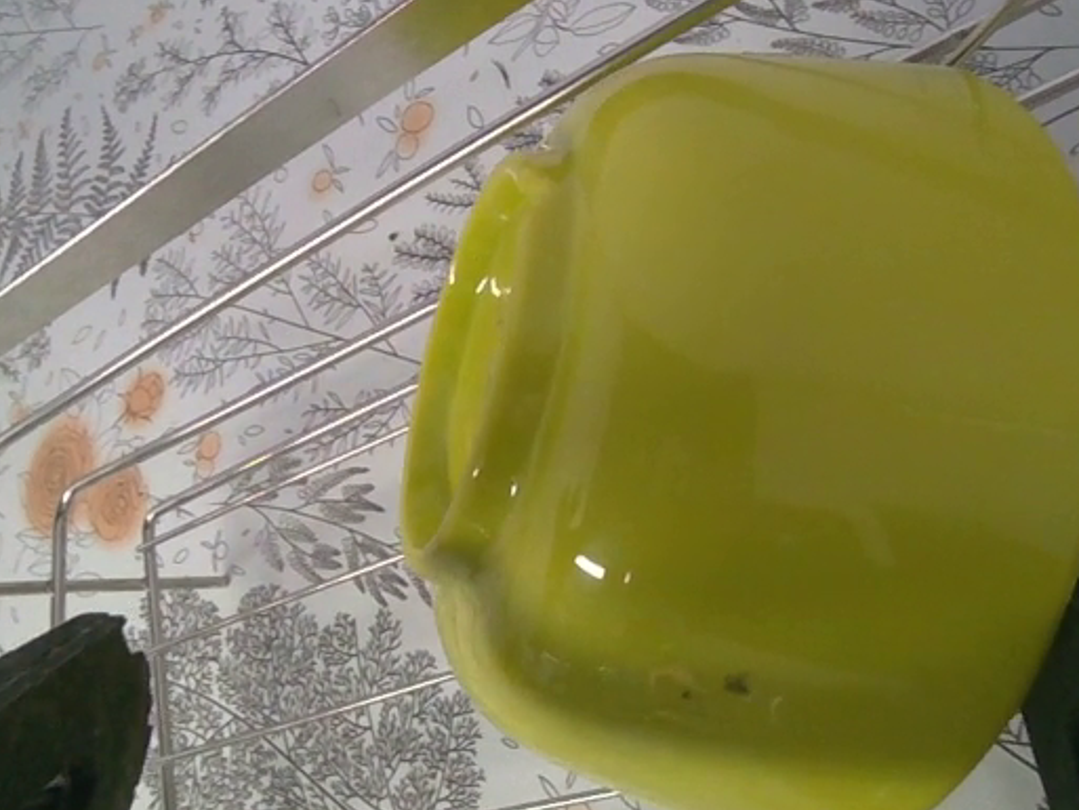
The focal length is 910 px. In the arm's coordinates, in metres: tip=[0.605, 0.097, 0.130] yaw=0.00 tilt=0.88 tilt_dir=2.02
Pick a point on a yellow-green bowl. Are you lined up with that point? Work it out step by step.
Yellow-green bowl: at (756, 447)
Going straight down, the gripper lands at: (577, 661)
Error right in the picture ≈ 0.023 m
Error up in the picture ≈ 0.019 m
Picture right, in the arm's axes = (cos(yaw), sin(yaw)) = (cos(0.00), sin(0.00)) = (1.000, 0.000)
Picture up, in the arm's axes = (-sin(yaw), cos(yaw)) = (0.000, 1.000)
Move = error right × picture right + error up × picture up = 0.023 × (1.000, 0.000) + 0.019 × (0.000, 1.000) = (0.023, 0.019) m
Target = tip + move = (0.605, 0.097) + (0.023, 0.019) = (0.628, 0.116) m
Length of the move = √(0.023² + 0.019²) = 0.030 m
Lined up (within 0.02 m)? 0.030 ≥ 0.02, so no
